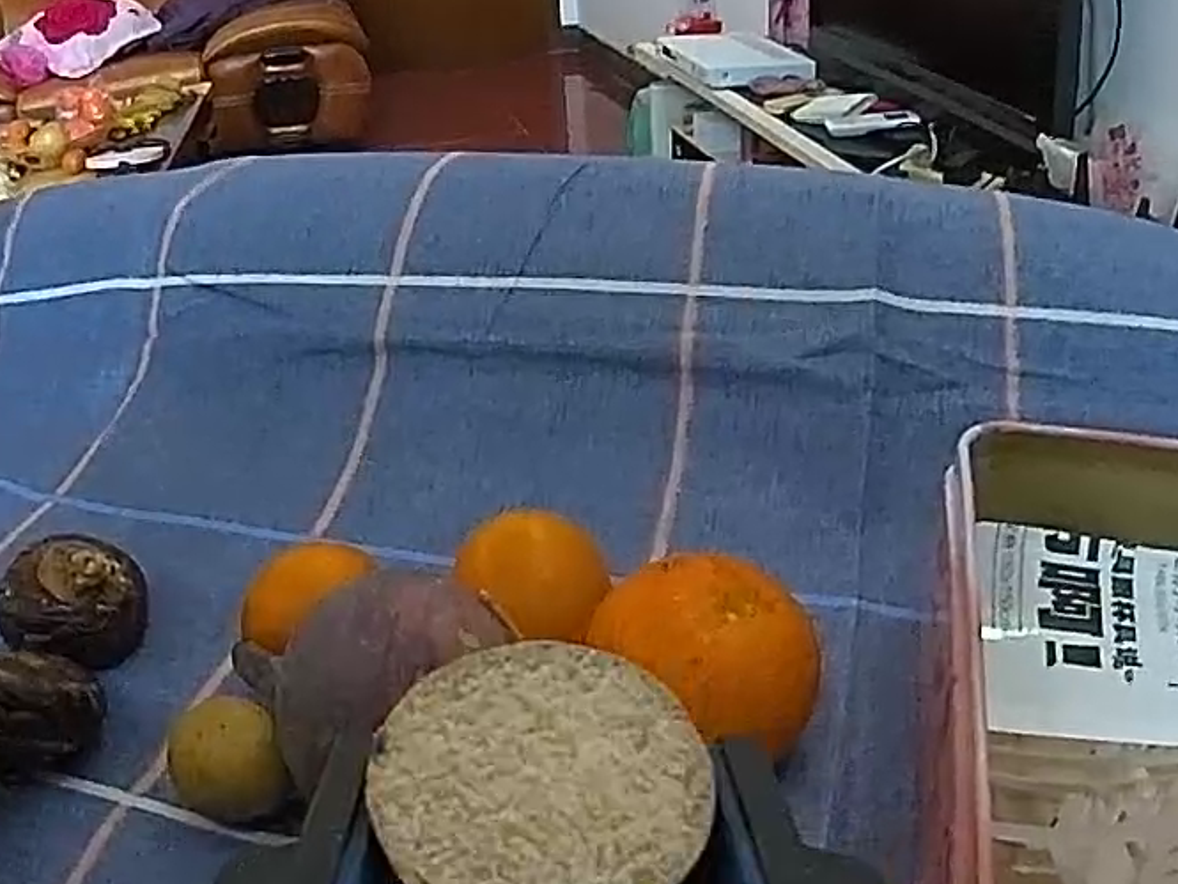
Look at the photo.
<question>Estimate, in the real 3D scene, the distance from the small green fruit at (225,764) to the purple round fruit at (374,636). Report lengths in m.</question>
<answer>Approximately 0.043 m</answer>
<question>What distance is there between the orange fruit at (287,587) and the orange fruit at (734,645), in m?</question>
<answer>Approximately 0.094 m</answer>
